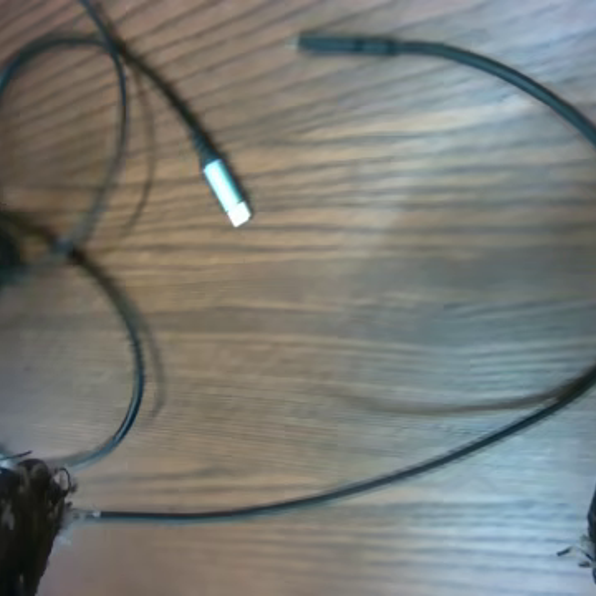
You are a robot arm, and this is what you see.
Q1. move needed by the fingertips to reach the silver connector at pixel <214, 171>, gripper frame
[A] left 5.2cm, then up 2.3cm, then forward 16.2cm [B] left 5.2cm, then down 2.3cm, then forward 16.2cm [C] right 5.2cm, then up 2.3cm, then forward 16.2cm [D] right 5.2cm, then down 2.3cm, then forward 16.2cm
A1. A

